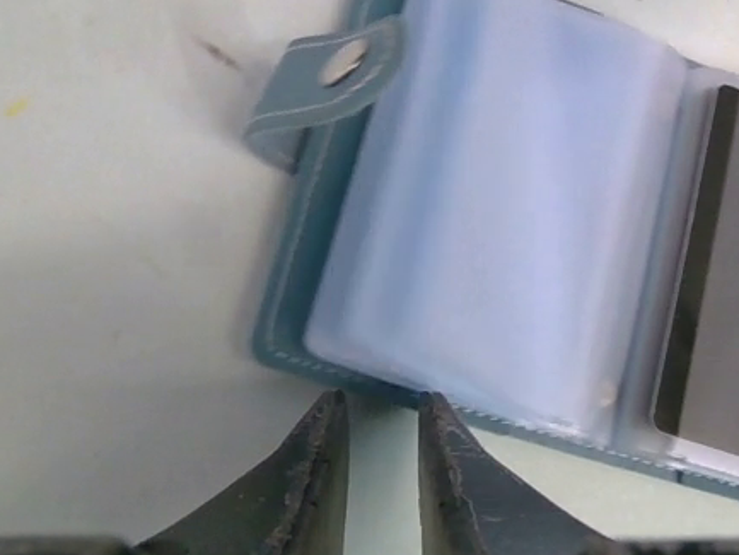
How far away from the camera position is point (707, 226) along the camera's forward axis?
168 mm

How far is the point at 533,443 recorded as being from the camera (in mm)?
161

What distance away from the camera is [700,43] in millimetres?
191

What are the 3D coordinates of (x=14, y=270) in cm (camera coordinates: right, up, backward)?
(-7.0, 0.1, -14.6)

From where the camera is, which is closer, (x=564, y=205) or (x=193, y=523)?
(x=193, y=523)

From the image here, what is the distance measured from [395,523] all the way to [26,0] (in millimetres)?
134

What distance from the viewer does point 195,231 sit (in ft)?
0.509

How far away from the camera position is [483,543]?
7.3 centimetres

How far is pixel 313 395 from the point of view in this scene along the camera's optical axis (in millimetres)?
153

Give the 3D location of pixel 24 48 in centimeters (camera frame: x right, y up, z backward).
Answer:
(-7.1, 4.7, -15.6)

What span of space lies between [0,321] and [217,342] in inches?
1.64

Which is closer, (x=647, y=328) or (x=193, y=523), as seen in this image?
(x=193, y=523)

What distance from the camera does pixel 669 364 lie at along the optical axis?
159 mm

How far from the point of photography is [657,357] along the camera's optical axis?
0.524ft

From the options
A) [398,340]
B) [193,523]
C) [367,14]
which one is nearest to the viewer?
[193,523]

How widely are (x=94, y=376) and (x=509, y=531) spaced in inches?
3.83

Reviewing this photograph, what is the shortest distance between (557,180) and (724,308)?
0.048 meters

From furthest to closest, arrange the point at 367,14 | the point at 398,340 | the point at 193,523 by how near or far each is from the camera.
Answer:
the point at 367,14, the point at 398,340, the point at 193,523

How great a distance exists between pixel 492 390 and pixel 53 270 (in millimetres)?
92

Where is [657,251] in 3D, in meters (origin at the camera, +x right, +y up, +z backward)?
(0.067, 0.006, -0.169)

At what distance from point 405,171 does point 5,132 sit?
0.081 meters

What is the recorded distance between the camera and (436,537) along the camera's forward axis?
0.316 feet
